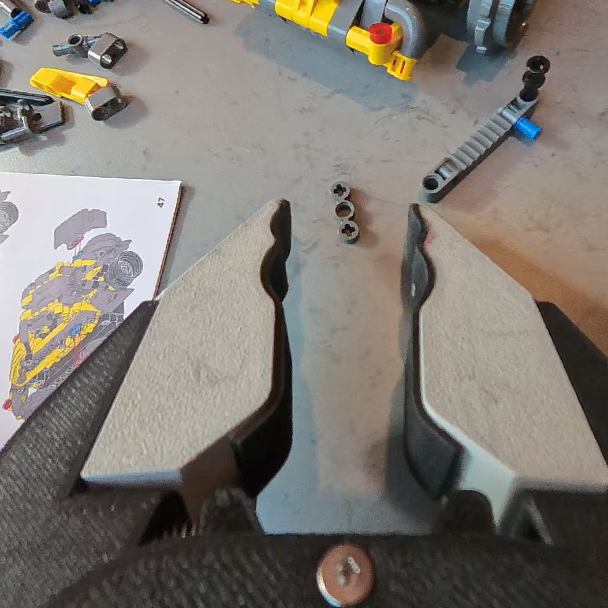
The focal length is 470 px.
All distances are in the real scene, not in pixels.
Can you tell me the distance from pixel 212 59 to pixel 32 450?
17.6cm

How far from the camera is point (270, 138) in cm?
18.0

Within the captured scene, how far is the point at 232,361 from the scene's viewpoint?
0.275 feet

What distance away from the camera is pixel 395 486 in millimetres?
144

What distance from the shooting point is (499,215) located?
0.501ft

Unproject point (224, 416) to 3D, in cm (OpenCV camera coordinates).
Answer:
(-1.2, 1.6, 7.5)

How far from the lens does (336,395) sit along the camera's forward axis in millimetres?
154

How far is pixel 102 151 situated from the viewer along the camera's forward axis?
197 millimetres

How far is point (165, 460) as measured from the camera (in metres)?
0.070

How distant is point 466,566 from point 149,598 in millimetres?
34

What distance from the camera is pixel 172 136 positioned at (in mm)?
191

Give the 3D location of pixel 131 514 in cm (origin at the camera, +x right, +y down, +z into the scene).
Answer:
(-2.1, 2.6, 6.5)

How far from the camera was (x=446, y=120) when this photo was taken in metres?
0.164

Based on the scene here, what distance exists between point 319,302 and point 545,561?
0.378 ft

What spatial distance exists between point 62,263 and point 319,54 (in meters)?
0.131

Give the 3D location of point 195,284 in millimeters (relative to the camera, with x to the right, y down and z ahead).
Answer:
(-22, -5, 100)
